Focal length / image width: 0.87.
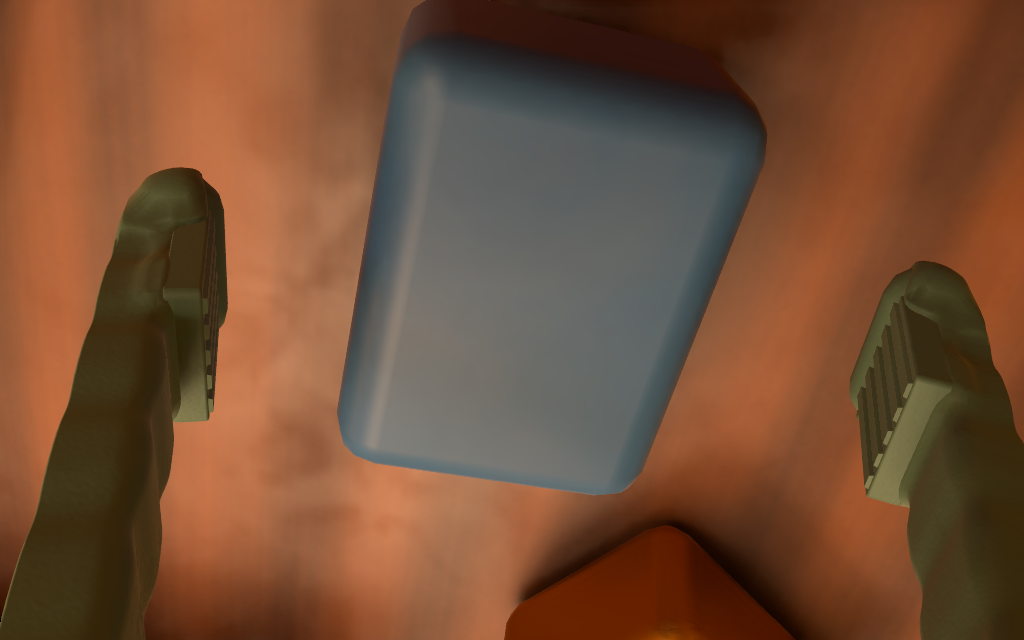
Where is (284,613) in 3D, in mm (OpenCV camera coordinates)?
(-76, 99, 300)

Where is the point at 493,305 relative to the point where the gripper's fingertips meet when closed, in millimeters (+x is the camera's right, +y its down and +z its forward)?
(-11, 4, -7)

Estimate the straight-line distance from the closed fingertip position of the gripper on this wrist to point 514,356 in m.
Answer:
0.015

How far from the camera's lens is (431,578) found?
0.285m

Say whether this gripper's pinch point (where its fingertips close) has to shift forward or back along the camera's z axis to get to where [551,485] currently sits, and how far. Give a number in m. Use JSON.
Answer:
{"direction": "forward", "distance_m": 0.019}

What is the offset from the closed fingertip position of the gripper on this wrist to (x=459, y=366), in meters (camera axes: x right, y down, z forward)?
(-0.018, 0.016, 0.000)

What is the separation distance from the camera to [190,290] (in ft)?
0.442

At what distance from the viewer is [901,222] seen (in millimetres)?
212

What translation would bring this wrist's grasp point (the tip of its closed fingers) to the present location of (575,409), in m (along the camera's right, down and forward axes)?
(0.005, 0.025, 0.007)

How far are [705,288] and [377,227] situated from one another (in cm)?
6.4

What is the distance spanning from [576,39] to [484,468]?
0.294 feet

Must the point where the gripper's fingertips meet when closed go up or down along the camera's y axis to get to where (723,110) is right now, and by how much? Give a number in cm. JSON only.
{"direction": "up", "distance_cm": 3.0}

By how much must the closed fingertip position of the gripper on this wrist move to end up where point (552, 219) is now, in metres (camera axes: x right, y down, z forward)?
(0.000, -0.012, -0.015)

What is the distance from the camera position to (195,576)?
29.6 cm

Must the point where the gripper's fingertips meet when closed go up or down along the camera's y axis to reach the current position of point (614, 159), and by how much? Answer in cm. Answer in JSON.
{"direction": "up", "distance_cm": 2.2}

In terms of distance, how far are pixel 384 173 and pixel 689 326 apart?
2.60 inches

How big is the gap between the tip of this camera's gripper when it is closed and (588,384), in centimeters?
2.1

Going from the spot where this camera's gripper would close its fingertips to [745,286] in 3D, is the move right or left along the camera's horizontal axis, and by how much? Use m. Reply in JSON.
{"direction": "right", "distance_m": 0.051}

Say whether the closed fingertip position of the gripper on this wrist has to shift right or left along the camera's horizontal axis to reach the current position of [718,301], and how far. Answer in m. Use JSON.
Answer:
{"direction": "right", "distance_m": 0.045}

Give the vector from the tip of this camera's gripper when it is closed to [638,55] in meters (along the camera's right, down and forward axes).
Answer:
(0.016, -0.043, -0.009)
